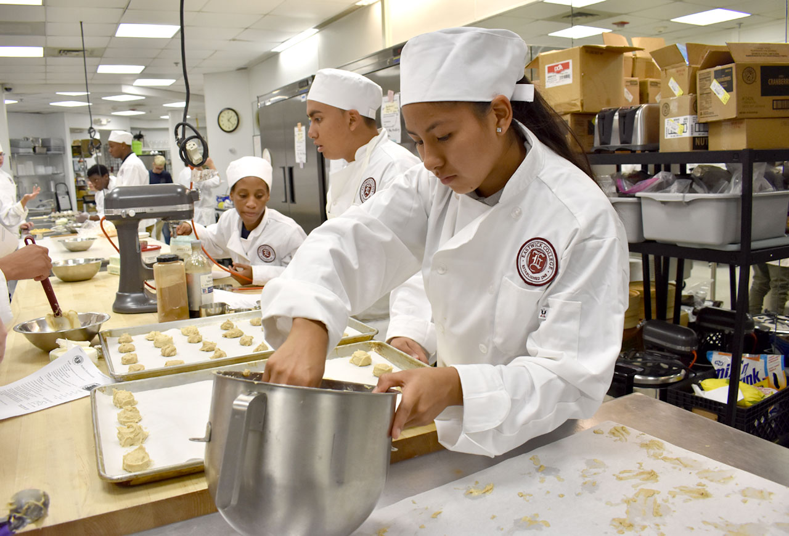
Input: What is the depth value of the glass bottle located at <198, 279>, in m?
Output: approximately 2.3m
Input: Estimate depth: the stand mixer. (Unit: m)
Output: approximately 2.4m
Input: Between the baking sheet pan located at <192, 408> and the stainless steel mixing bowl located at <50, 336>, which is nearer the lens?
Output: the baking sheet pan
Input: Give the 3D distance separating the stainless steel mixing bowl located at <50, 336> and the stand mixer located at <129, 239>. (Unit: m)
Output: approximately 0.5m
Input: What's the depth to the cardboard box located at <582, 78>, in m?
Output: approximately 3.1m
